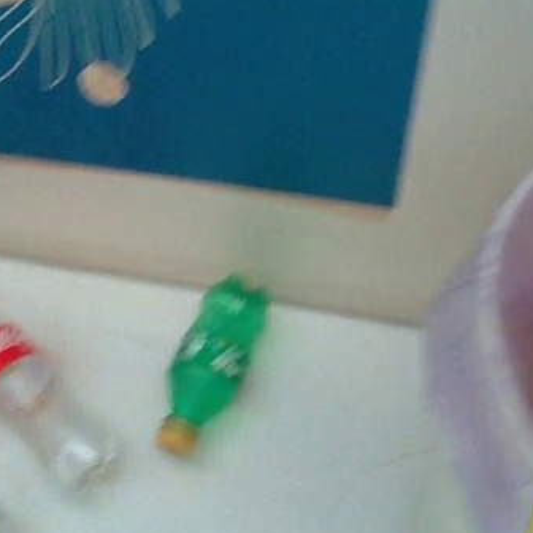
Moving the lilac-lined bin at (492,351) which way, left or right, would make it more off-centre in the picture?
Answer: right
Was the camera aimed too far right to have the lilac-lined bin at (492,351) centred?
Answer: no
